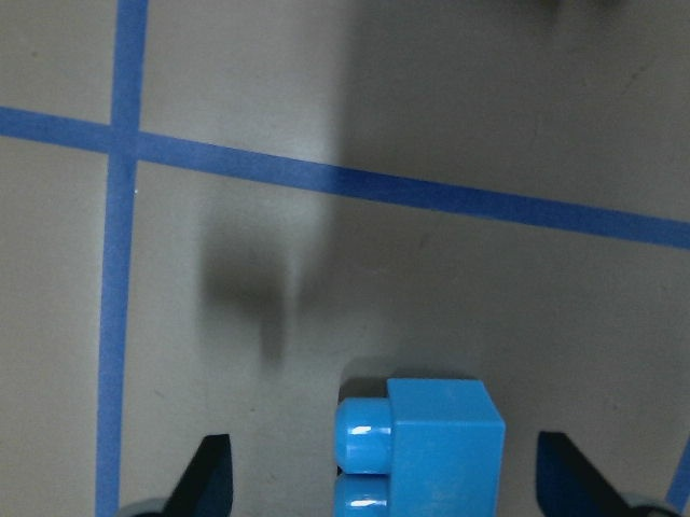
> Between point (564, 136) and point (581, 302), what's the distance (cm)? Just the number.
6.3
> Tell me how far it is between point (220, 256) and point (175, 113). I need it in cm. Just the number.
5.2
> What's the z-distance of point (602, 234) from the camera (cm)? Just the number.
18.3
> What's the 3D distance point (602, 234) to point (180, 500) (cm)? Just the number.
16.2
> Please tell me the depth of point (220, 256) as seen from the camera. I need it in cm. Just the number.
18.4
